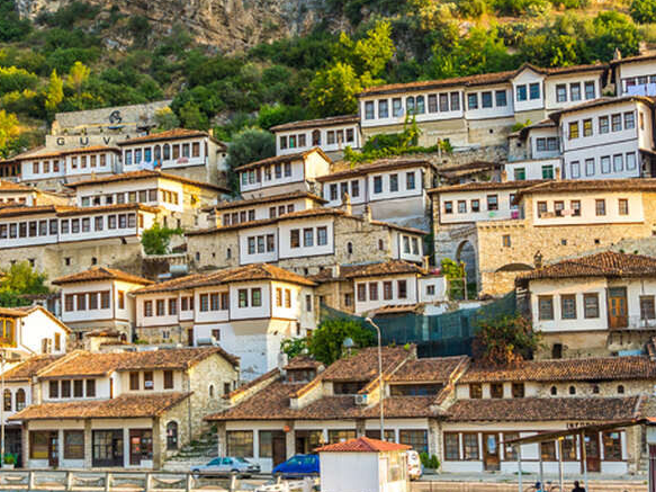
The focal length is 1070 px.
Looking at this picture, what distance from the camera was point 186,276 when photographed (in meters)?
55.2

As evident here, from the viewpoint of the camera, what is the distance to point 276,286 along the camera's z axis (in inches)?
1895

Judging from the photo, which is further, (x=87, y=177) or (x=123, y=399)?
(x=87, y=177)

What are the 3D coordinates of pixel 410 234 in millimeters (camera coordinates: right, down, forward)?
(4174, -590, 55054)

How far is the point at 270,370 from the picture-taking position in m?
46.0

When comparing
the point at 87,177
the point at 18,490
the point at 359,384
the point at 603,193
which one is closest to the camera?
the point at 18,490

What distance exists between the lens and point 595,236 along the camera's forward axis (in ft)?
165

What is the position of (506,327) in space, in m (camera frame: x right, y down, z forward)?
(6.72, 3.03, 40.87)

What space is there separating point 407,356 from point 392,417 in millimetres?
5579

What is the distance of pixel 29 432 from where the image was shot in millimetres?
42650

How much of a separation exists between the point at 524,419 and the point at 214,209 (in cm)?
3306

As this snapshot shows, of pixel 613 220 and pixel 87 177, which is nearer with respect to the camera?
pixel 613 220

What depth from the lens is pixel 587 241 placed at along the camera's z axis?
50.2m

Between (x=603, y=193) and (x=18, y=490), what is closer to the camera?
(x=18, y=490)

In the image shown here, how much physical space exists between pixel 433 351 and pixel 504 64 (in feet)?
124

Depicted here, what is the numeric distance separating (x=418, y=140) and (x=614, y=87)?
12.4 m

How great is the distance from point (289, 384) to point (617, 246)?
18.3 metres

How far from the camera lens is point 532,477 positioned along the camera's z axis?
34615mm

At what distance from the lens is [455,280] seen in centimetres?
5039

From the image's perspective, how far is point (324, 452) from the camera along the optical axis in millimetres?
26679

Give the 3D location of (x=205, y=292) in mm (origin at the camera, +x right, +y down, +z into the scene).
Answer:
(-5718, 2136, 49890)

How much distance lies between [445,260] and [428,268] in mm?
2616

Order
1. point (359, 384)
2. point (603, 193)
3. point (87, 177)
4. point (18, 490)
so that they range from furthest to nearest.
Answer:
point (87, 177) → point (603, 193) → point (359, 384) → point (18, 490)
